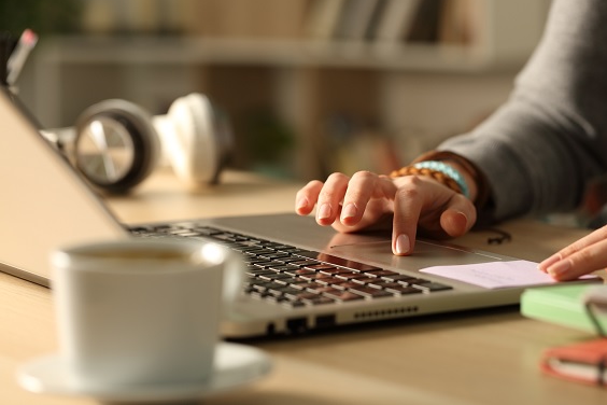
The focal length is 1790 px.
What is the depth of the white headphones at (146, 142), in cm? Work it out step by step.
Endpoints: (47, 139), (227, 120)
Real span ≈ 17.6 cm
Span in pixels = sqrt((227 - 47)^2 + (139 - 120)^2) = 181 px
Depth = focal length * real span / span in pixels = 1790 * 17.6 / 181 = 174.1 cm
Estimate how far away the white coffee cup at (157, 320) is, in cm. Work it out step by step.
Endpoints: (51, 260), (241, 260)
Real span ≈ 9.4 cm
Span in pixels = 241 - 51 = 190 px
Depth = focal length * real span / span in pixels = 1790 * 9.4 / 190 = 88.6 cm
